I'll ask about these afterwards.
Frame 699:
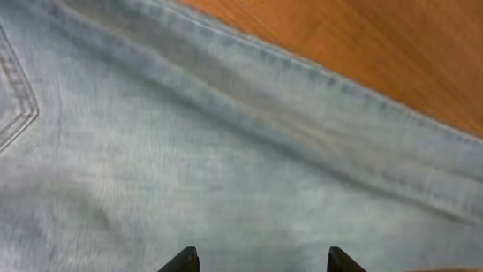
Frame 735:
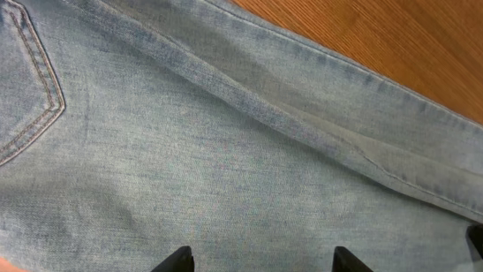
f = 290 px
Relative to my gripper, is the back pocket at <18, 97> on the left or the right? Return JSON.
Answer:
{"result": "left"}
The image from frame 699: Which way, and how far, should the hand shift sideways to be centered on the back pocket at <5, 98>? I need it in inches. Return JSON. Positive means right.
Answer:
{"right_in": -7.1}
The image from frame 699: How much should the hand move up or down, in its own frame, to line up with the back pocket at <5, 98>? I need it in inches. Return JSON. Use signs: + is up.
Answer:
{"up_in": 0.9}
